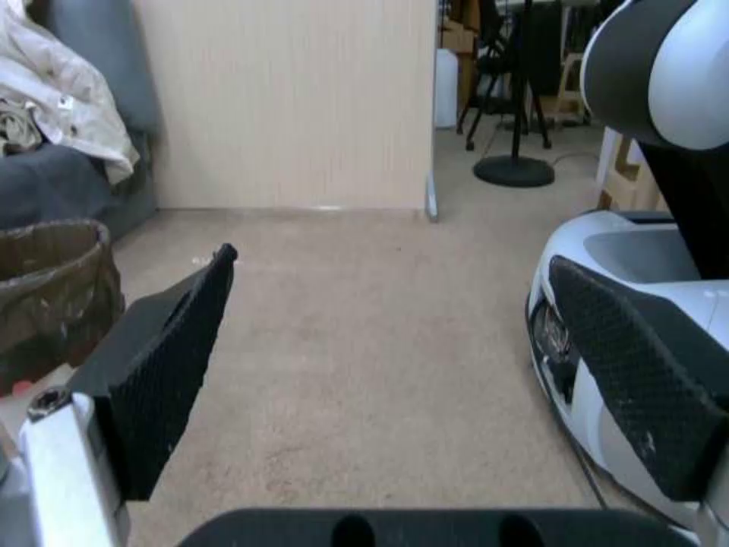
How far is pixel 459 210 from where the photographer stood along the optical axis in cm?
146.3

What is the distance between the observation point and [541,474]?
555 millimetres

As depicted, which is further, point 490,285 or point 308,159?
point 308,159

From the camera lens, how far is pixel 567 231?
695 millimetres

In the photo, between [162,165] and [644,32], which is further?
[162,165]

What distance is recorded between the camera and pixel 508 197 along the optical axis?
156.7cm

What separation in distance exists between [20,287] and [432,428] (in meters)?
0.648

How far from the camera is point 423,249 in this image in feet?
3.900

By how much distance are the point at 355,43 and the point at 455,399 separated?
104.3cm

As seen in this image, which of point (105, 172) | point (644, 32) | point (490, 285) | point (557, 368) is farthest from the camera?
point (105, 172)

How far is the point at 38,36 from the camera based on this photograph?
1160 mm

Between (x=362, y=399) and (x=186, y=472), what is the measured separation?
0.302 meters

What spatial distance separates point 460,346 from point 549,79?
1.700 meters

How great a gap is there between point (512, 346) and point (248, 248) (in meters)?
0.853

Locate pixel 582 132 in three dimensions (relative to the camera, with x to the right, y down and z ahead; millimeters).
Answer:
(1503, -742, 2538)

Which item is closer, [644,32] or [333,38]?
[644,32]

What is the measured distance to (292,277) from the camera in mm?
1075

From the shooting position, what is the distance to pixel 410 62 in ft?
4.360

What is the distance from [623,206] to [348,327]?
99.1 centimetres

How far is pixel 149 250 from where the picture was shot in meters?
1.265

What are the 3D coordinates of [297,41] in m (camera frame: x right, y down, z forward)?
(-0.242, -0.636, 1.337)

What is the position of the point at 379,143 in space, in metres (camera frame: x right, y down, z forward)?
(0.058, -0.381, 1.422)

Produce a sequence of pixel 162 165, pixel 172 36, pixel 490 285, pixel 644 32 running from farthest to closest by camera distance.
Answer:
1. pixel 162 165
2. pixel 172 36
3. pixel 490 285
4. pixel 644 32
